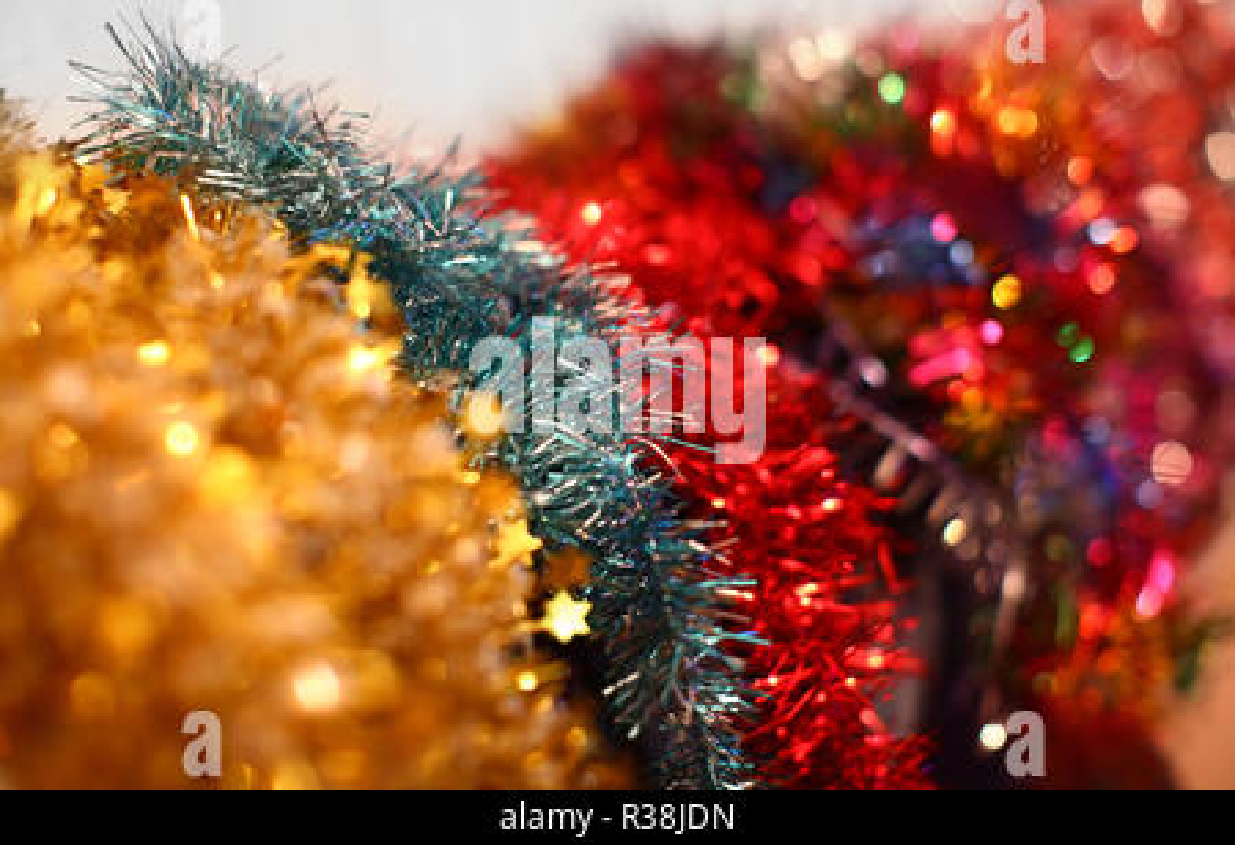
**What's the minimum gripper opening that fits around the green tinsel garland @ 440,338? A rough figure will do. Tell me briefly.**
Something like 7 cm.

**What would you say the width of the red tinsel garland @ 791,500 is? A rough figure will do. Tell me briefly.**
Looks like 7 cm.

